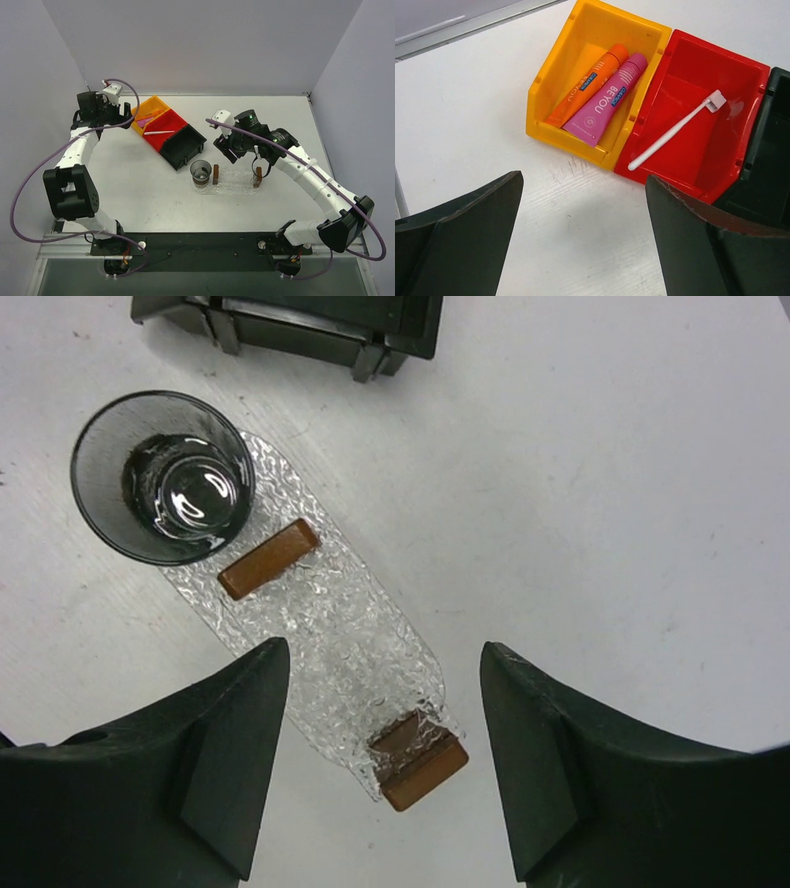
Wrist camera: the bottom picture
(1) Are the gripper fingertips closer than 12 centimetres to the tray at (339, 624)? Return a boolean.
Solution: False
